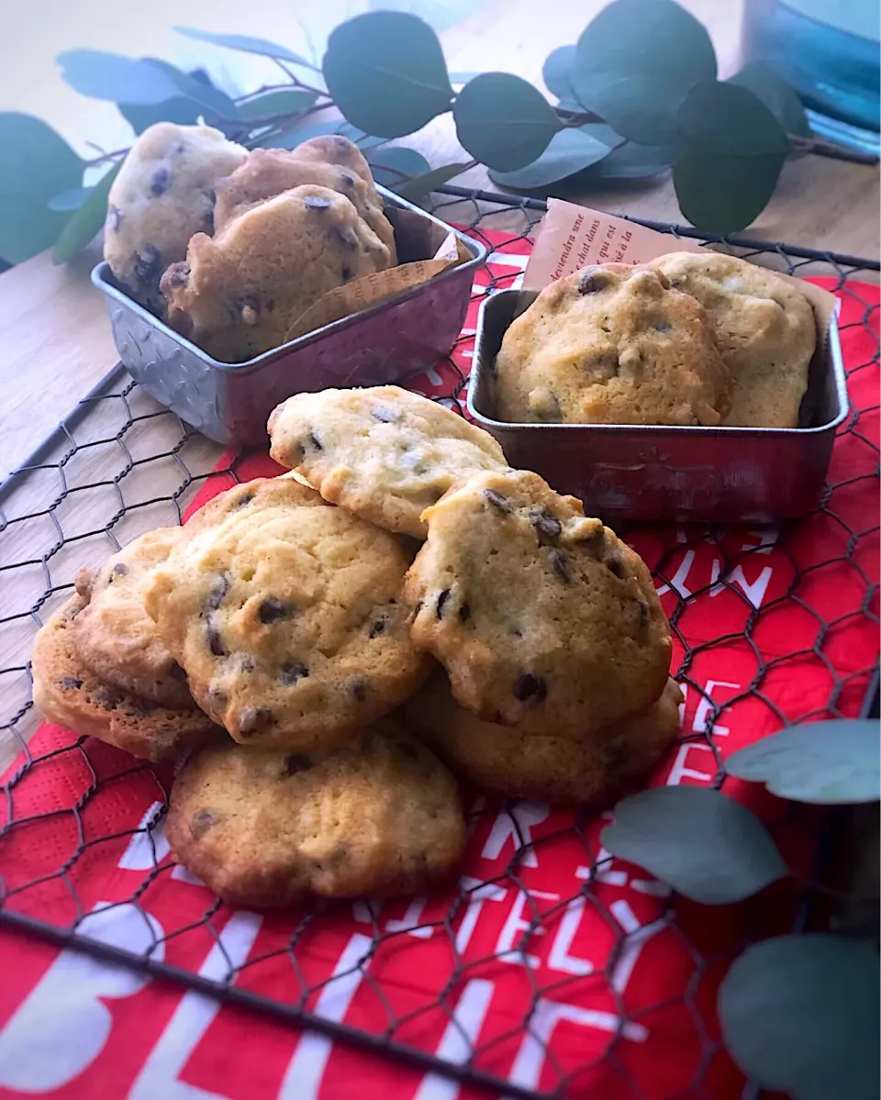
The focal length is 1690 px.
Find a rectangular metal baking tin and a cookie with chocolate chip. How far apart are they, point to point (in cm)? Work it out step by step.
Rectangular metal baking tin: pixel (295, 362), depth: about 47.3 cm
Cookie with chocolate chip: pixel (317, 821), depth: about 36.8 cm
Difference in the image plane: about 11.2 cm
Depth difference = 47.3 - 36.8 = 10.5 cm
Distance = sqrt(difference in the image plane^2 + depth difference^2) = sqrt(11.2^2 + 10.5^2) = 15.4 cm
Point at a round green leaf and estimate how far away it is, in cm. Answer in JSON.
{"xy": [696, 844], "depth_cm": 35.2}
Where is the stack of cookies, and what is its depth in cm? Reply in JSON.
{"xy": [367, 655], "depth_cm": 37.3}
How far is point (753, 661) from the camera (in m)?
0.414
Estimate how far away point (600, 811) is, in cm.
38.1
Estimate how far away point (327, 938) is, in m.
0.362
